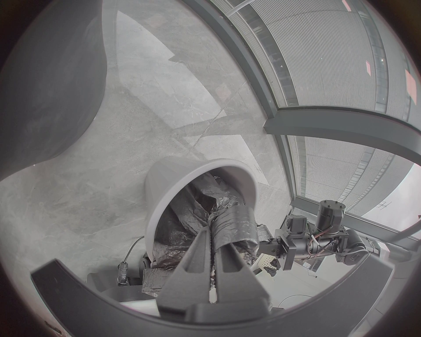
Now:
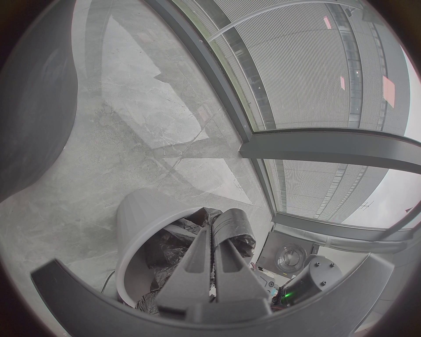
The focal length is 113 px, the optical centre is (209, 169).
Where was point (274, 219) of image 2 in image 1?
[293, 203]
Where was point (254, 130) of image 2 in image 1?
[279, 106]
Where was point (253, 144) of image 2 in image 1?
[277, 121]
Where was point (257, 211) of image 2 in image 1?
[278, 191]
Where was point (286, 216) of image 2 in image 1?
[306, 201]
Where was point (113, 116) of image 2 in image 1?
[143, 87]
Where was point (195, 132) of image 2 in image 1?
[222, 104]
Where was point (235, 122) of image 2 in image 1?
[260, 97]
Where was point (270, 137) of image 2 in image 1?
[296, 114]
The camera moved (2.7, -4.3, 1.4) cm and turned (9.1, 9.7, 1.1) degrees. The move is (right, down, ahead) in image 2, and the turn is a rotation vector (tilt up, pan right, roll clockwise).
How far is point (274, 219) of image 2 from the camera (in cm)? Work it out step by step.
In image 1: (293, 203)
Lens distortion: too large to triangulate
Depth ≈ 156.6 cm
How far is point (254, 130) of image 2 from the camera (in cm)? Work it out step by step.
In image 1: (279, 106)
Lens distortion: too large to triangulate
Depth ≈ 68.0 cm
